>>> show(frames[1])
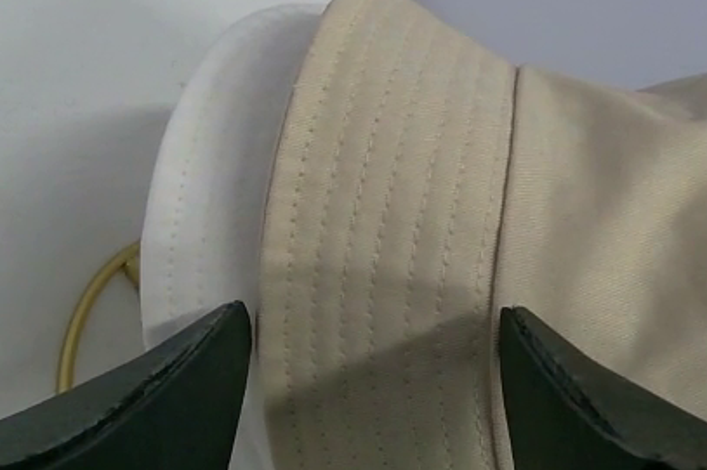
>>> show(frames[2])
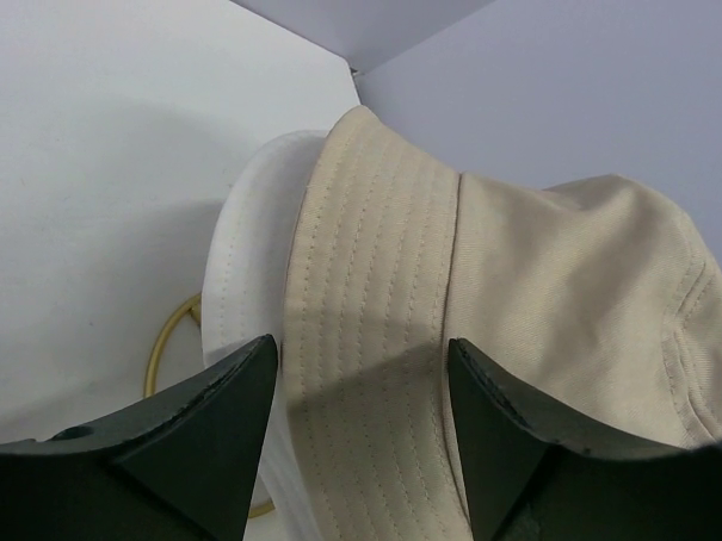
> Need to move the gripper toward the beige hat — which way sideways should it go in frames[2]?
right
